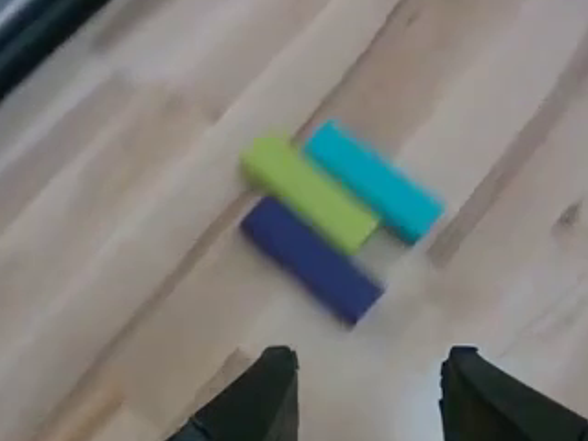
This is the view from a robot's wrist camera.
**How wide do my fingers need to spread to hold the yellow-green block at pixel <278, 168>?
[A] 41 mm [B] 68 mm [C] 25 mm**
[C]

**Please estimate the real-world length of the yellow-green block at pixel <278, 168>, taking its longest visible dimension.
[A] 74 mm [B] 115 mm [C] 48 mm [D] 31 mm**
[A]

